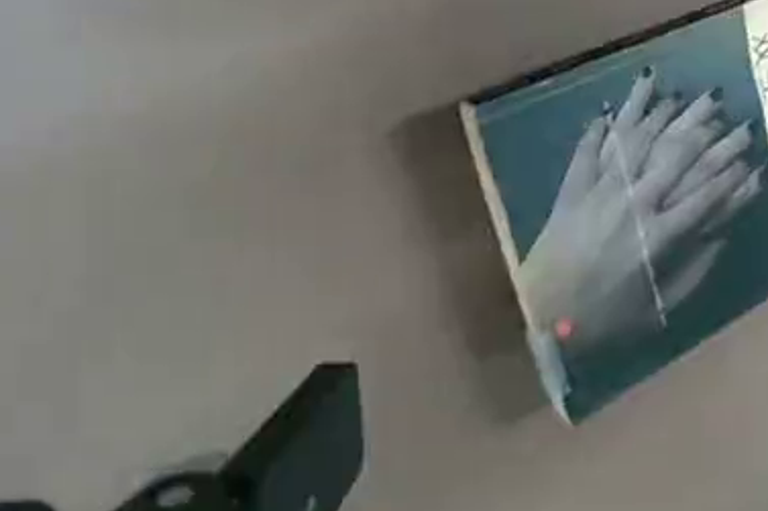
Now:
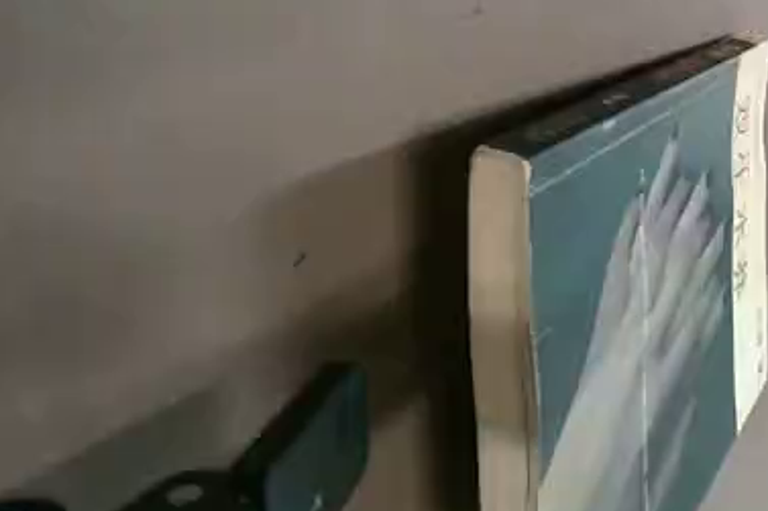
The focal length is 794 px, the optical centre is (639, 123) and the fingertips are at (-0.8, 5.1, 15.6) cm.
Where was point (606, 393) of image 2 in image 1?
[582, 227]
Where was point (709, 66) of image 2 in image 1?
[699, 19]
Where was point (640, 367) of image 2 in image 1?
[630, 215]
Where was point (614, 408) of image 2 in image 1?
[596, 236]
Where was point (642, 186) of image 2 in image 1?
[609, 108]
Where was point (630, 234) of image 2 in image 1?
[599, 138]
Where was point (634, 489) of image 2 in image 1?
[639, 286]
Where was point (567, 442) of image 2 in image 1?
[541, 249]
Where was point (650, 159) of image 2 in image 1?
[617, 92]
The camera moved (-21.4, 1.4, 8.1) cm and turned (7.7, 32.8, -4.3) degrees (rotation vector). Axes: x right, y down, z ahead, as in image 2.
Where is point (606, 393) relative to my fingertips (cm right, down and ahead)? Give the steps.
Match in image 1: (582, 227)
Lens distortion: small
With the camera's turn undone = (582, 227) rotated by (-7.7, -32.8, 4.3) degrees = (15, 356)
Disparity in x = 15 - 606 = -591 px
Pixels from centre = 15 - 639 = -624 px
Depth = (focal length · move right - pixels from centre · move ahead) / disparity = (794 · (-21.4) - (-624) · 8.1) / (-591) = (-16991.6 - (-5054.4)) / (-591) = -11937.2 / (-591) = 20.2 cm
Right of the camera = (x - centre x) · depth / focal length = (606 - 639) · 20.2 / 794 = -0.8 cm
Down from the camera = (y - centre y) · depth / focal length = (393 - 123) · 20.2 / 794 = 6.9 cm
From the fingertips = (right, down, depth) - fingertips = (-0.8, 6.9, 20.2) - (-0.8, 5.1, 15.6) = (0.0, 1.8, 4.6) cm
Would closing now pinch that exact spot? no
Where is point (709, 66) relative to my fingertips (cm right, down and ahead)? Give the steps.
Match in image 1: (699, 19)
Lens distortion: small
With the camera's turn undone = (699, 19) rotated by (-7.7, -32.8, 4.3) degrees = (215, 109)
Disparity in x = 215 - 709 = -494 px
Pixels from centre = 215 - 639 = -424 px
Depth = (focal length · move right - pixels from centre · move ahead) / disparity = (794 · (-21.4) - (-424) · 8.1) / (-494) = (-16991.6 - (-3434.4)) / (-494) = -13557.2 / (-494) = 27.4 cm
Right of the camera = (x - centre x) · depth / focal length = (709 - 639) · 27.4 / 794 = 2.4 cm
Down from the camera = (y - centre y) · depth / focal length = (66 - 123) · 27.4 / 794 = -2.0 cm
From the fingertips = (right, down, depth) - fingertips = (2.4, -2.0, 27.4) - (-0.8, 5.1, 15.6) = (3.2, -7.1, 11.8) cm
Would closing now pinch that exact spot? no
